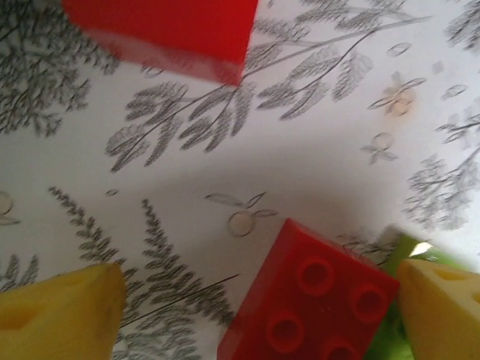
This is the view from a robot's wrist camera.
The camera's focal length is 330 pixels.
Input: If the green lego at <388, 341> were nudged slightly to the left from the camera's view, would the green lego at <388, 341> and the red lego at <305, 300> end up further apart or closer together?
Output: closer together
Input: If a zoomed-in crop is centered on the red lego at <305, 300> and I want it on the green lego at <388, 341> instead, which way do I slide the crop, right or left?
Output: right
